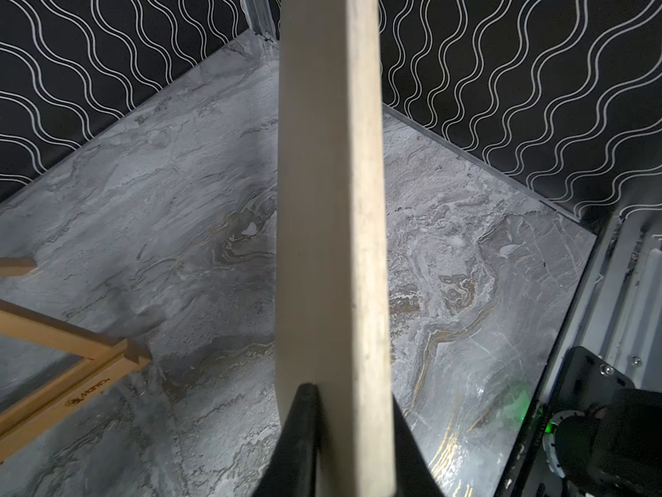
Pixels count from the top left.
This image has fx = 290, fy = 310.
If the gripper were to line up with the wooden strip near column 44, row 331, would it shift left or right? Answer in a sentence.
The wooden strip near column 44, row 331 lies to the gripper's left.
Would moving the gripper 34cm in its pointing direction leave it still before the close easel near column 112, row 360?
no
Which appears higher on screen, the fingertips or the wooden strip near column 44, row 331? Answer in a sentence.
In the picture, the wooden strip near column 44, row 331 appears higher than the fingertips.
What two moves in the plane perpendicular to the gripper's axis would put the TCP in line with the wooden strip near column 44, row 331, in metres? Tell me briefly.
The gripper should go 0.278m left and 0.096m down.
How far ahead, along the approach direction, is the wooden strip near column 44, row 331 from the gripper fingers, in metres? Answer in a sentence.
The approach depth from the fingertips to the wooden strip near column 44, row 331 is about 0.131m.
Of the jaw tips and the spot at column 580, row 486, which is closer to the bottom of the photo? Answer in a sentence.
The spot at column 580, row 486 is closer to the bottom edge than the jaw tips.
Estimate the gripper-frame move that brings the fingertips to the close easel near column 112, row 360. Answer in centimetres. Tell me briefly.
Move 23.6cm left, 13.5cm down and 13.7cm forward.
